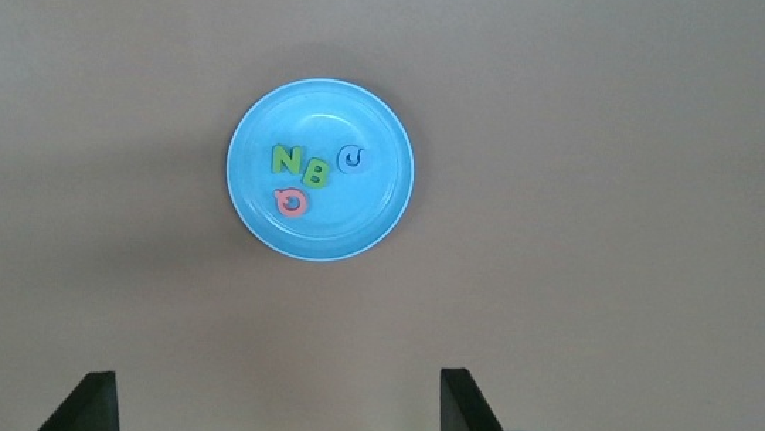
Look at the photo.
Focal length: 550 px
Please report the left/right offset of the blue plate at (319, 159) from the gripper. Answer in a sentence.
The side offset from the fingertips to the blue plate at (319, 159) works out to 0.020 m to the right.
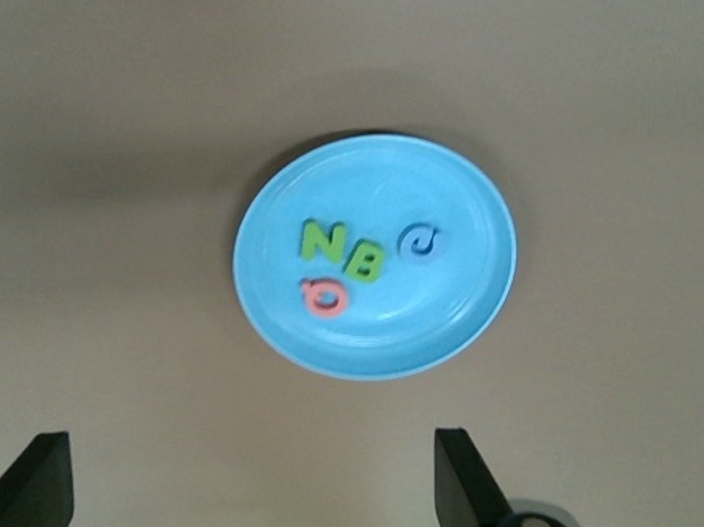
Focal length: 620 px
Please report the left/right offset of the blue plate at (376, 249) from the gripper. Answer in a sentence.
The side offset from the fingertips to the blue plate at (376, 249) works out to 0.073 m to the right.
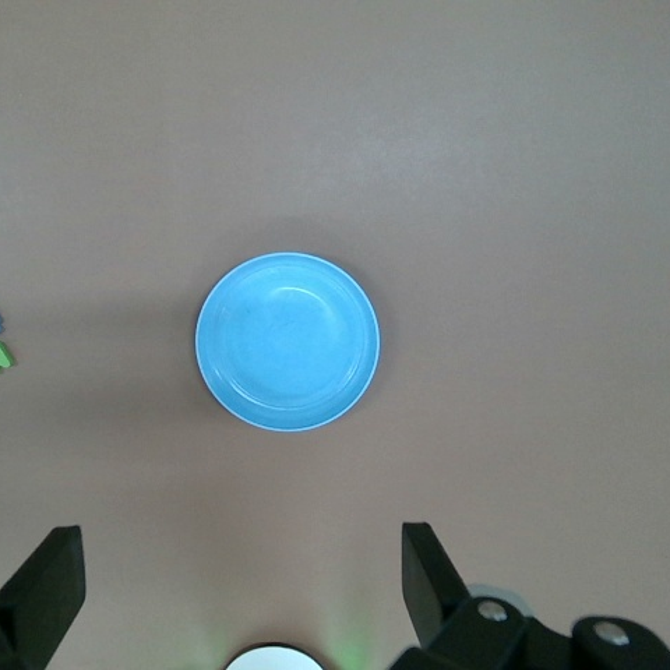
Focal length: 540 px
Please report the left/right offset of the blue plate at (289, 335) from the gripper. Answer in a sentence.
The side offset from the fingertips to the blue plate at (289, 335) works out to 0.028 m to the right.
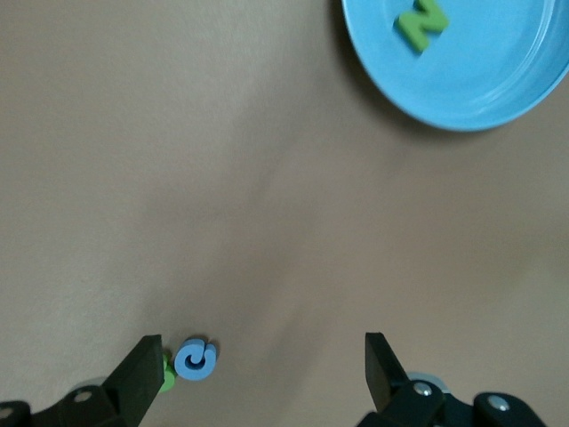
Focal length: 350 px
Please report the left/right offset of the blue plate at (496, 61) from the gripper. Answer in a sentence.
The side offset from the fingertips to the blue plate at (496, 61) works out to 0.178 m to the right.
